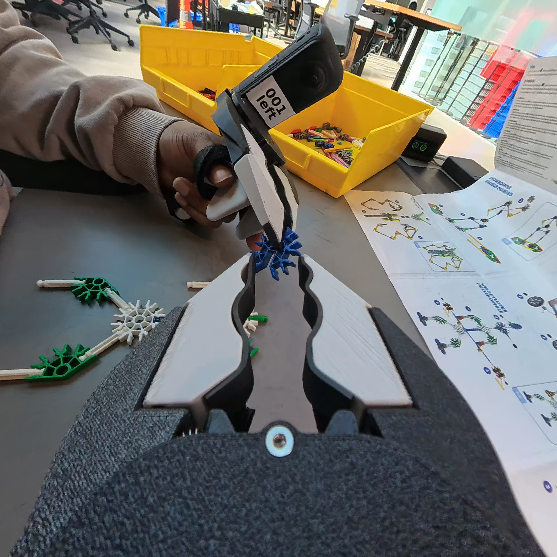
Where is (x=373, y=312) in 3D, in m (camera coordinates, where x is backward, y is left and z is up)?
(-0.093, -0.036, -0.013)

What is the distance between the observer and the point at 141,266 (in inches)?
9.22

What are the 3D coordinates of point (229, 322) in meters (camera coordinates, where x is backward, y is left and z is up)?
(-0.088, 0.017, -0.016)

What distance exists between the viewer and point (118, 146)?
0.241m

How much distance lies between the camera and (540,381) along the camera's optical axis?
0.232 metres

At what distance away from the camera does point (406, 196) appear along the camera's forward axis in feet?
1.402

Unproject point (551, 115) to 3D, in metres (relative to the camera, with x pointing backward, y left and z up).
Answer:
(-0.313, -0.343, 0.205)

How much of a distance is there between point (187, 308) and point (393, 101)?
59.9 cm

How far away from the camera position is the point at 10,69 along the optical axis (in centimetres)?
23.3

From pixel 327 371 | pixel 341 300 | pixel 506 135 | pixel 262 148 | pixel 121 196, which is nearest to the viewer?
pixel 327 371

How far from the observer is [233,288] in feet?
0.347

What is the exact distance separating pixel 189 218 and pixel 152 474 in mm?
250

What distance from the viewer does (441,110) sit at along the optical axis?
4355 mm

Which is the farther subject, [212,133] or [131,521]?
[212,133]

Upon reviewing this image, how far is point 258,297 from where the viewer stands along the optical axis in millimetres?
236

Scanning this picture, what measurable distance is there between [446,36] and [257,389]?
6.270 m

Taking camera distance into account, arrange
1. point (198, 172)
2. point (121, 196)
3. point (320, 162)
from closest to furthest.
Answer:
point (198, 172) → point (121, 196) → point (320, 162)

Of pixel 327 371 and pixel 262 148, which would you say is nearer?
pixel 327 371

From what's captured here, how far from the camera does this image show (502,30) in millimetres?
3395

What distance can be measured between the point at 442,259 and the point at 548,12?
5.020m

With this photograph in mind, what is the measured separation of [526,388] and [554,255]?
0.192 m

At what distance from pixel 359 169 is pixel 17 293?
40.2 centimetres

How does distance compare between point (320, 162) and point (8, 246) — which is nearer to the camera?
point (8, 246)
